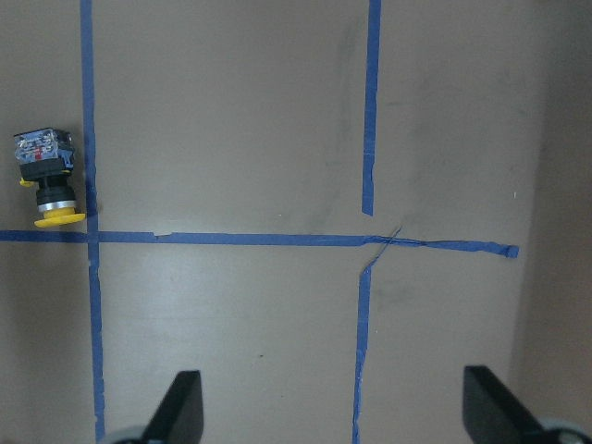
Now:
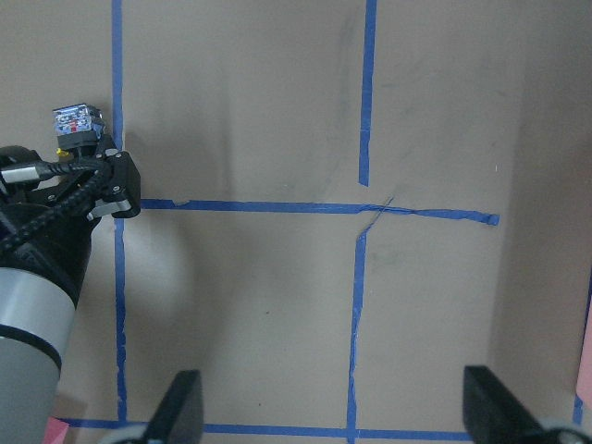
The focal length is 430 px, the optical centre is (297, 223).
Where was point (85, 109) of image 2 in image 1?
[51, 134]
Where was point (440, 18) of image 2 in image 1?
[453, 27]
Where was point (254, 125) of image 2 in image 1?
[244, 148]
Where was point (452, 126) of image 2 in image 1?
[466, 148]
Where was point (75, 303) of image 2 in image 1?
moved
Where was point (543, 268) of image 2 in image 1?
[567, 304]
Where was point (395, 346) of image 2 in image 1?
[403, 391]
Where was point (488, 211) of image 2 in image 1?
[507, 242]
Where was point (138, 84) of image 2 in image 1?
[112, 103]
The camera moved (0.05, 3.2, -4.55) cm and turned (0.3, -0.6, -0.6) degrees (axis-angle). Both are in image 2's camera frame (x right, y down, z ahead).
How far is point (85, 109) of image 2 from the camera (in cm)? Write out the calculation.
Match in image 1: (51, 134)
Lens distortion: small
With the camera's turn undone = (51, 134) rotated by (-0.3, 0.6, 0.6) degrees = (58, 134)
Parallax in x = 58 - 85 = -27 px
Pixels from centre = 58 - 297 = -239 px
Depth = (focal length * move right - pixels from centre * move ahead) / parallax = (430 * 0.05 - (-239) * (-4.55)) / (-27) = (21.5 - 1087.45) / (-27) = -1065.95 / (-27) = 39.5 cm
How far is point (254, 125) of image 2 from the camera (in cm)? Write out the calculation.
Match in image 1: (244, 148)
Lens distortion: small
With the camera's turn undone = (244, 148) rotated by (-0.3, 0.6, 0.6) degrees = (249, 150)
Parallax in y = 150 - 125 = 25 px
Pixels from centre = 150 - 223 = -73 px
Depth = (focal length * move down - pixels from centre * move ahead) / parallax = (430 * 3.2 - (-73) * (-4.55)) / 25 = (1376 - 332.15) / 25 = 1043.85 / 25 = 41.8 cm
